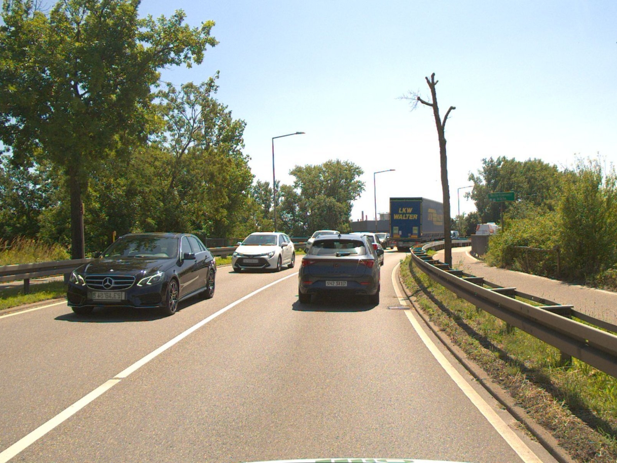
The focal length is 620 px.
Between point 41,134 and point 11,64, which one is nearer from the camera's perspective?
point 11,64

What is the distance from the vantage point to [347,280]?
1218cm

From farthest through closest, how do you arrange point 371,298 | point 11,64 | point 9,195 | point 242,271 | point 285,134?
point 285,134 > point 9,195 > point 242,271 > point 11,64 > point 371,298

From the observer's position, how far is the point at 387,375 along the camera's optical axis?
6.72 meters

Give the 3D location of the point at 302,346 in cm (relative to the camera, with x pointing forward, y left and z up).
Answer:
(835, 9, -147)

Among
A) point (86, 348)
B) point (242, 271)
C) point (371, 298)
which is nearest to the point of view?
point (86, 348)

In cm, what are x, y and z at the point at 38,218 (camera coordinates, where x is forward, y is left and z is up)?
(3765, 1605, 70)

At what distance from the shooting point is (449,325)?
9328 mm

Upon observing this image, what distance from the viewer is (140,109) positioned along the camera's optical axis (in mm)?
19031

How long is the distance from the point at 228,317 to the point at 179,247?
3.05 meters

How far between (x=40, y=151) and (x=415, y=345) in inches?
575

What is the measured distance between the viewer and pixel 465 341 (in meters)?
8.10

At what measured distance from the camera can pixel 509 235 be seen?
20.7 m

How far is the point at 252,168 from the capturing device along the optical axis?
1598 inches

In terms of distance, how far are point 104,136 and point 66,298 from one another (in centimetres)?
536

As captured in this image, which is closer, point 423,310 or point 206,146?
point 423,310

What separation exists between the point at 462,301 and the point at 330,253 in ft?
9.10

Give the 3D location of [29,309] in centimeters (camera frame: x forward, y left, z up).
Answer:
(1223, 539, -144)

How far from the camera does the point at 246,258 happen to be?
75.8 feet

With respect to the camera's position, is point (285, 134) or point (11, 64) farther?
point (285, 134)

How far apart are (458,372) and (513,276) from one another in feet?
36.7

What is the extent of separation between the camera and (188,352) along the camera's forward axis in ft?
26.2

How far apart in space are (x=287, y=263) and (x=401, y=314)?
1382cm
